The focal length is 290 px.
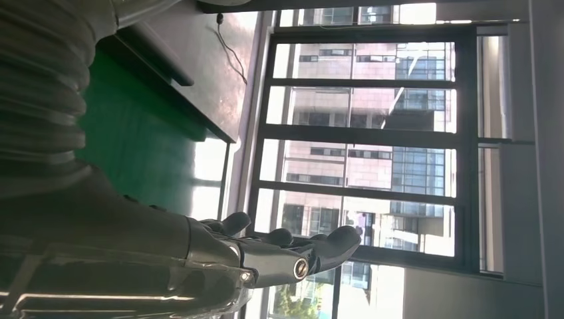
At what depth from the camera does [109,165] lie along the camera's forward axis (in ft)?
1.599

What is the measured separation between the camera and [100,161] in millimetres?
469
